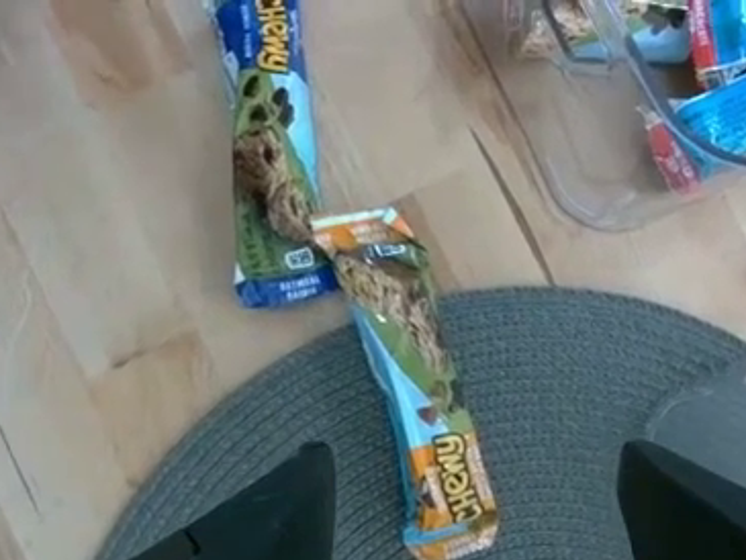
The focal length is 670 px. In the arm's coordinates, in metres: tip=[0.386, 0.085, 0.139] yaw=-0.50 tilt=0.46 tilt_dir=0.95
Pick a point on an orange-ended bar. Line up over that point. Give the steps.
Orange-ended bar: at (426, 428)
Where the gripper would land: (439, 452)
Error right in the image ~ -0.005 m
Error up in the image ~ 0.009 m
Image right, in the arm's axes = (cos(yaw), sin(yaw)) = (cos(-0.50), sin(-0.50)) = (0.878, -0.479)
Image up, in the arm's axes = (-sin(yaw), cos(yaw)) = (0.479, 0.878)
Move = error right * image right + error up * image up = -0.005 * (0.878, -0.479) + 0.009 * (0.479, 0.878) = (0.000, 0.010) m
Target = tip + move = (0.386, 0.085) + (0.000, 0.010) = (0.386, 0.095) m
Length of the move = sqrt(0.000**2 + 0.010**2) = 0.010 m
Lined up before moving (within 0.02 m)? 0.010 < 0.02, so yes
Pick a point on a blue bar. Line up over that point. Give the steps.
Blue bar: at (268, 152)
Where the gripper would land: (439, 452)
Error right in the image ~ -0.064 m
Error up in the image ~ 0.109 m
Image right, in the arm's axes = (cos(yaw), sin(yaw)) = (cos(-0.50), sin(-0.50)) = (0.878, -0.479)
Image up, in the arm's axes = (-sin(yaw), cos(yaw)) = (0.479, 0.878)
Move = error right * image right + error up * image up = -0.064 * (0.878, -0.479) + 0.109 * (0.479, 0.878) = (-0.004, 0.126) m
Target = tip + move = (0.386, 0.085) + (-0.004, 0.126) = (0.382, 0.211) m
Length of the move = sqrt((-0.004)**2 + 0.126**2) = 0.126 m
Lined up before moving (within 0.02 m)? 0.126 >= 0.02, so no
